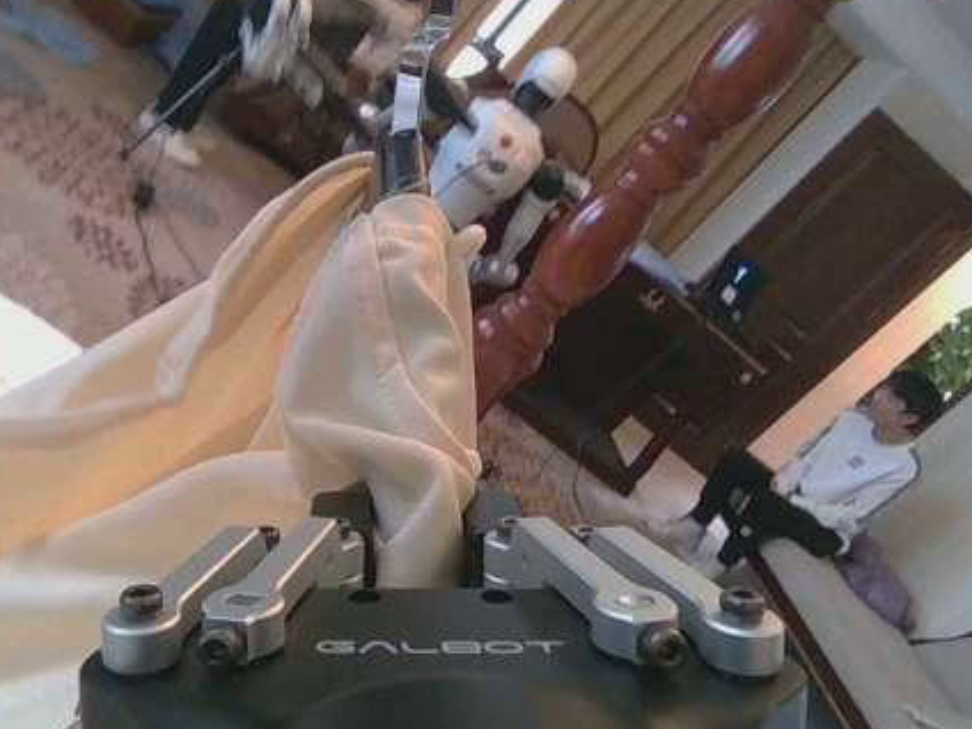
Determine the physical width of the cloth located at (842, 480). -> 0.38 m.
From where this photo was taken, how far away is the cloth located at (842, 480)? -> 3.46 m.
